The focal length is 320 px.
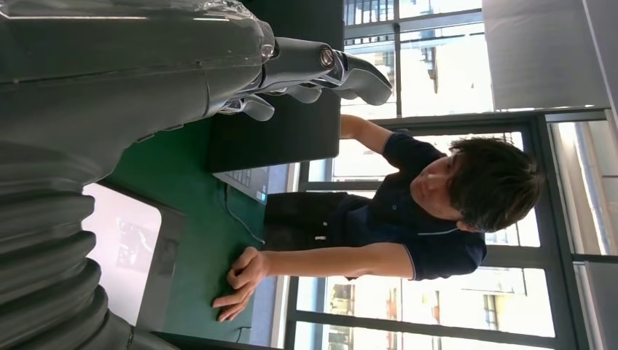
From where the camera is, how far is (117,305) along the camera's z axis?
0.30 m
